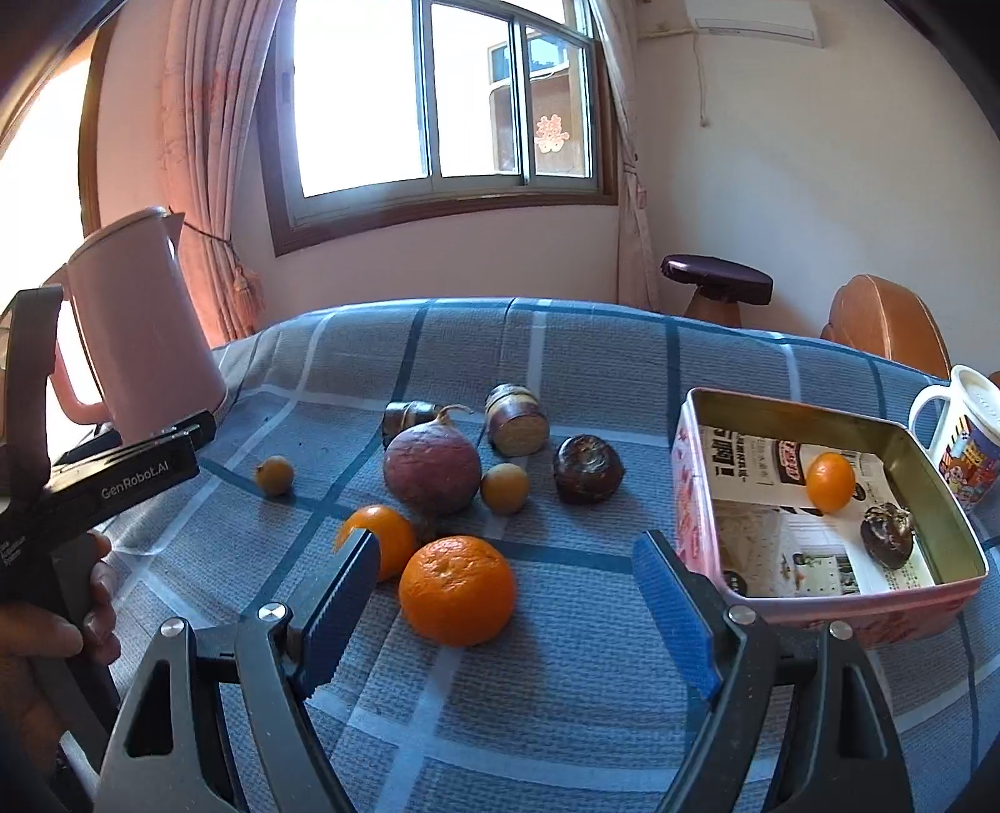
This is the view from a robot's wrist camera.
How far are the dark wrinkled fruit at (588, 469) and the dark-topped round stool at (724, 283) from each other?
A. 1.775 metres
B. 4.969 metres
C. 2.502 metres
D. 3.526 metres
A. 1.775 metres
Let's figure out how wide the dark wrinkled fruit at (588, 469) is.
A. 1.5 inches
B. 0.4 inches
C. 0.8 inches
A. 1.5 inches
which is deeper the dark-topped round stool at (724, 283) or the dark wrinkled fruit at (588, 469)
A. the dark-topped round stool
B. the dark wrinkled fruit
A. the dark-topped round stool
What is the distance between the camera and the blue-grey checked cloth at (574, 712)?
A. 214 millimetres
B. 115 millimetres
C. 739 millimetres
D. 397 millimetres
B. 115 millimetres
